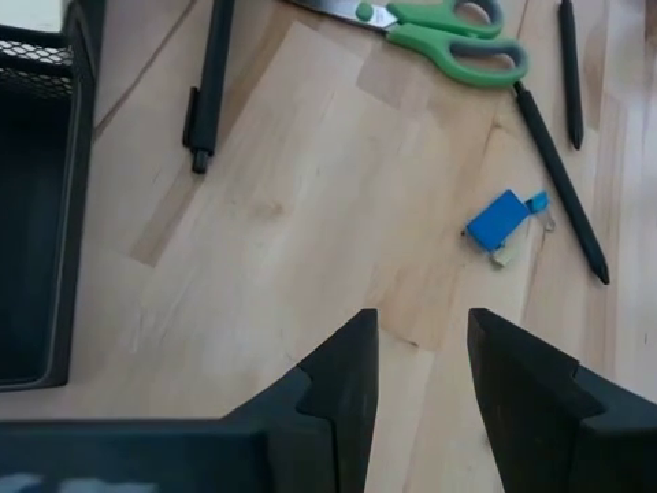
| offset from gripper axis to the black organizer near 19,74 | left by 13.7 centimetres, then up by 6.1 centimetres |
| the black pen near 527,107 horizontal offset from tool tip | right by 8.5 centimetres |
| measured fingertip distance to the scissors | 22.6 centimetres |
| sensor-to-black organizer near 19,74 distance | 15.2 centimetres |
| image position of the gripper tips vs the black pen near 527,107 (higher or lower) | lower |
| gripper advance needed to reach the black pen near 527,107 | 21.5 centimetres |
